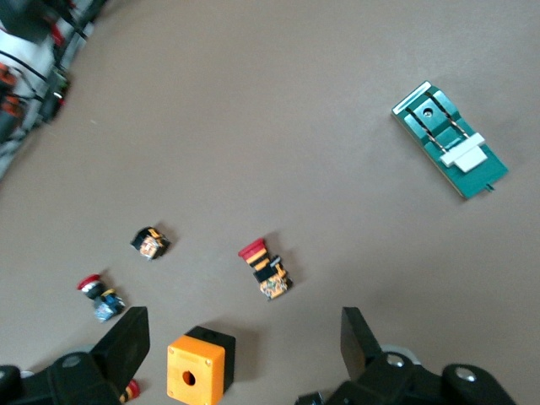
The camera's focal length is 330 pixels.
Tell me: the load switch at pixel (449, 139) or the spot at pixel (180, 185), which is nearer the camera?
It looks like the load switch at pixel (449, 139) is nearer.
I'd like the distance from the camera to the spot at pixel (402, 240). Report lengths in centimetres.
Roughly 37.5 cm.
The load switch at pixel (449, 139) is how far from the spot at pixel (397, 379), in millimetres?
roughly 284 mm
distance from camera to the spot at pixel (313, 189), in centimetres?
Somewhere near 40.7 cm.
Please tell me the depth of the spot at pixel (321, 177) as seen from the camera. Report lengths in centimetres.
About 40.2 cm.
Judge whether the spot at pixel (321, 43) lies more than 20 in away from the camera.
No
